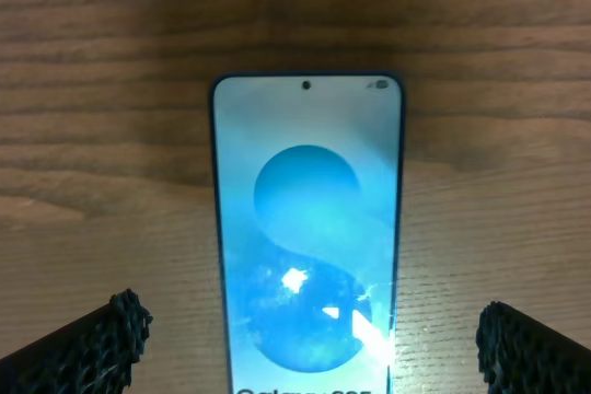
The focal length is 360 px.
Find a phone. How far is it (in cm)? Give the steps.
Location: (308, 127)
Edge pixels: (218, 233), (397, 233)
Size in pixels = 397 - 218 = 179 px
Real size ≈ 7.4 cm
Depth = focal length * real size / size in pixels = 360 * 7.4 / 179 = 14.9 cm
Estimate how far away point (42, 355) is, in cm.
6.5
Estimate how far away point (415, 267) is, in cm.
15.8
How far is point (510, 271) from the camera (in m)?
0.158
